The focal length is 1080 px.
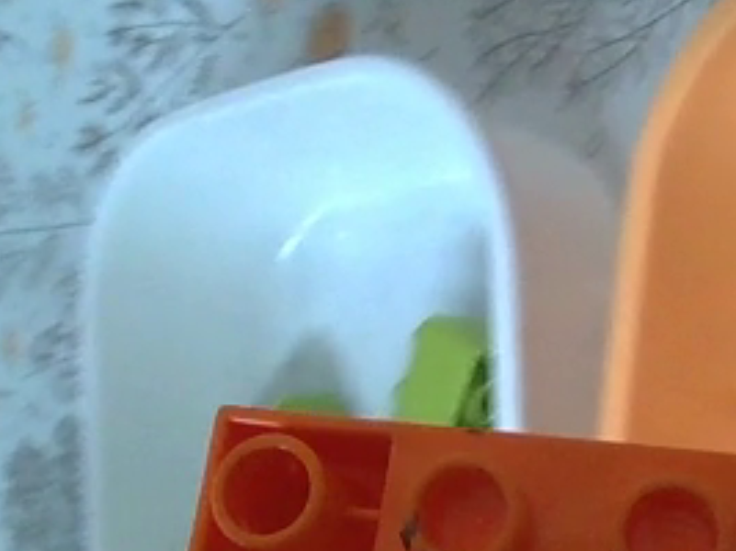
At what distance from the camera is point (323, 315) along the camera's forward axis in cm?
34.1

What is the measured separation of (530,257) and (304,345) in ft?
0.488

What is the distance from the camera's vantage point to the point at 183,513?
1.099 ft

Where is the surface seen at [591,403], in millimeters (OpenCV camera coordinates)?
(45, 26, 213)

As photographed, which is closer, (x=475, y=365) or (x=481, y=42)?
(x=475, y=365)

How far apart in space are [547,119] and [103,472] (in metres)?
0.160

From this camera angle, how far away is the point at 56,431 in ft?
1.565

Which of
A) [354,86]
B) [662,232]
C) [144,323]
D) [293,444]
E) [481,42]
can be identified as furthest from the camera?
[144,323]

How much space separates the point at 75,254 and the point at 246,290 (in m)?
0.148

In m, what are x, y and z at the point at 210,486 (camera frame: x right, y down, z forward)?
(-0.013, 0.018, 0.093)

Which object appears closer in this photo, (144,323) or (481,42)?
(481,42)

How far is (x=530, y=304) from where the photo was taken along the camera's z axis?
0.681 feet

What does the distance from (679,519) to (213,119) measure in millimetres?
224

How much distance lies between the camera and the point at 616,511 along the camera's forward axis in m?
0.081

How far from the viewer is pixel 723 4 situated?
174 millimetres

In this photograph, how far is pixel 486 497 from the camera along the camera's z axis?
86mm

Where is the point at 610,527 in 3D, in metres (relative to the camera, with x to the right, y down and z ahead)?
(0.018, 0.019, 0.078)

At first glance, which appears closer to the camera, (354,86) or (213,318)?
(354,86)

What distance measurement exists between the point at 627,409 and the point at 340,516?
107mm

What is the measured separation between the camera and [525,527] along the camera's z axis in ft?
0.267

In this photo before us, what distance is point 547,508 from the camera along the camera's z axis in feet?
0.272

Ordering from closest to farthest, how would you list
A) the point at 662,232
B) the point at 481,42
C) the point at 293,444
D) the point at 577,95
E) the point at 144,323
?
the point at 293,444
the point at 662,232
the point at 577,95
the point at 481,42
the point at 144,323

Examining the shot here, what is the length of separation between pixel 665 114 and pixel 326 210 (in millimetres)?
162
